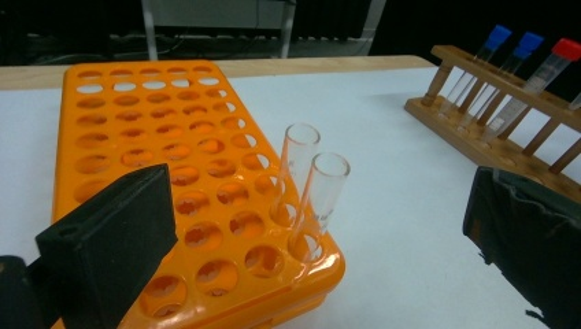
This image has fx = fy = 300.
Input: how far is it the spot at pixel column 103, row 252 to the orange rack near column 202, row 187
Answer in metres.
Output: 0.110 m
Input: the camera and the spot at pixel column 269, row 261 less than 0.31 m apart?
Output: yep
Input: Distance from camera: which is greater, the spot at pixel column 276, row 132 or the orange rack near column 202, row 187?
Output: the spot at pixel column 276, row 132
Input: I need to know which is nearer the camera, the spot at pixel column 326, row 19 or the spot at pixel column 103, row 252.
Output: the spot at pixel column 103, row 252
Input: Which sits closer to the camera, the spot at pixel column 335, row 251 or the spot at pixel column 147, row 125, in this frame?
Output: the spot at pixel column 335, row 251
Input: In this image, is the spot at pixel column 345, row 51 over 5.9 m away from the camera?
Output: nope
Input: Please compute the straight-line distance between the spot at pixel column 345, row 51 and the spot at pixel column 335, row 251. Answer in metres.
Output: 2.434 m
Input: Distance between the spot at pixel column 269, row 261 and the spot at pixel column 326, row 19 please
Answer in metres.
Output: 2.459 m
